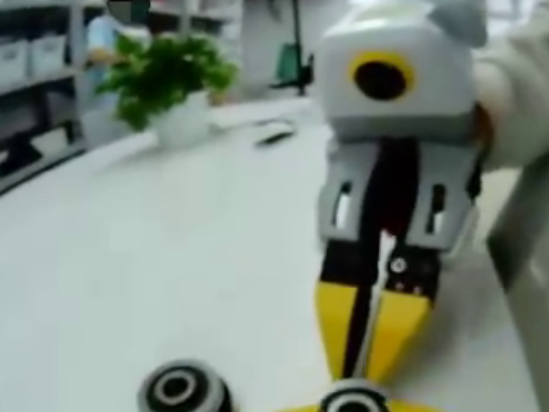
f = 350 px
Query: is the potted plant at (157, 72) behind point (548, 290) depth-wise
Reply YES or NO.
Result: YES
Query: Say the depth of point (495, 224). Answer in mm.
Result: 253 mm
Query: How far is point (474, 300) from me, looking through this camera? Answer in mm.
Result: 183 mm
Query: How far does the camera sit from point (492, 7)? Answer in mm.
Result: 3452 mm
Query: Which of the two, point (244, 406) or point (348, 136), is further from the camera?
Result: Point (348, 136)
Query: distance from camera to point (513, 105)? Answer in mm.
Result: 187 mm
